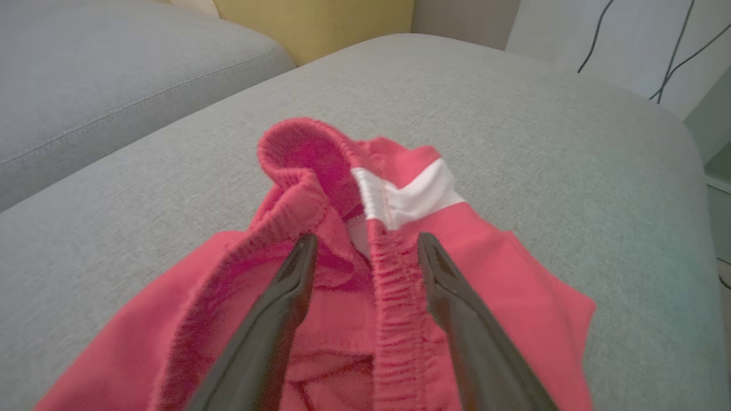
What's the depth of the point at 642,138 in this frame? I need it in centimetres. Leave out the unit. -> 30.3
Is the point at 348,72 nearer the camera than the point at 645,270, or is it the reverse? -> point at 645,270
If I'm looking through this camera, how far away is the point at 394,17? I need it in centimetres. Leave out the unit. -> 65.6
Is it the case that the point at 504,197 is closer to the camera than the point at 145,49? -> yes
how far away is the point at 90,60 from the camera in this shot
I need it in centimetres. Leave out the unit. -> 43.4
